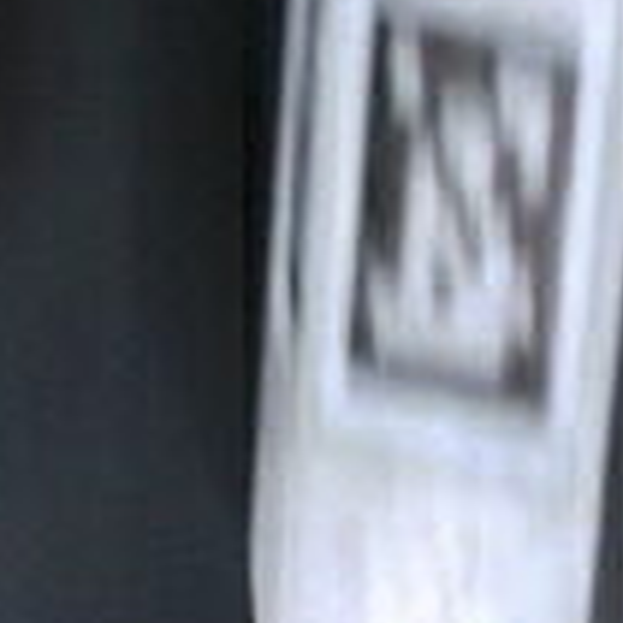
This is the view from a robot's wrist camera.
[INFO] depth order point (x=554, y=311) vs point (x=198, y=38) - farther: Point (x=198, y=38).
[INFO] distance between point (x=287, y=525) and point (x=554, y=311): 1.1 inches.
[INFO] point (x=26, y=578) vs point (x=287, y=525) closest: Point (x=287, y=525).
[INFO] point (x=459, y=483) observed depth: 3.6 inches.
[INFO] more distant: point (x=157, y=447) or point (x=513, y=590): Point (x=157, y=447).
